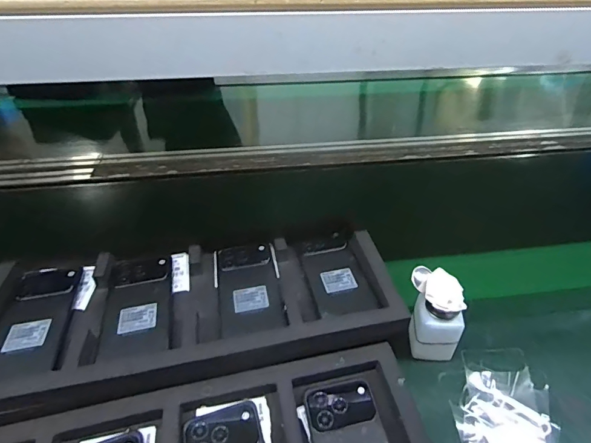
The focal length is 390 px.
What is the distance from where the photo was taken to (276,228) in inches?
34.43

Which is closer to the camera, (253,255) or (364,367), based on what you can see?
(364,367)

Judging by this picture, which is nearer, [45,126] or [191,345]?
[191,345]

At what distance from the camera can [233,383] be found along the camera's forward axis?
1.425ft

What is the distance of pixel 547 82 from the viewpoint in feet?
6.389

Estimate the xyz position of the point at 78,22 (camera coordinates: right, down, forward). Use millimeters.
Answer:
(-165, -154, 310)

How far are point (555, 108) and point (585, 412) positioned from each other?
1.961m

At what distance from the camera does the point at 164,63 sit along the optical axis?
0.333 meters

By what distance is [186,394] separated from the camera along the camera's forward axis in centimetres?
42.6

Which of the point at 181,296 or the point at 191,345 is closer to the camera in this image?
the point at 191,345

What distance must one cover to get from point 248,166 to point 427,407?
2.000 feet

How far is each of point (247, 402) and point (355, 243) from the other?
0.242 metres

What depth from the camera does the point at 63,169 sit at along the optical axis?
0.882 meters

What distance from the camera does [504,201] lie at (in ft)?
2.477

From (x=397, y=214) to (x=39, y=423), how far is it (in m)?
0.658

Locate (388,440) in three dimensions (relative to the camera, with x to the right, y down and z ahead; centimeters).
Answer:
(9.4, 21.8, 39.5)

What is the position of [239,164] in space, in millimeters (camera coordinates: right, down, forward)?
(-124, -130, 900)

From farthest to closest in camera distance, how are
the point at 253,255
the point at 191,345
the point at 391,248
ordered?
the point at 391,248, the point at 253,255, the point at 191,345

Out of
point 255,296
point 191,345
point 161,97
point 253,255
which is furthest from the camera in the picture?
point 161,97

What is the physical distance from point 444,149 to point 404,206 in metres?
0.229

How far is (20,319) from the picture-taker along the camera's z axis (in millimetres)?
475

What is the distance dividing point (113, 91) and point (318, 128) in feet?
4.959

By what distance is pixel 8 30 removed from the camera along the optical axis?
1.015ft
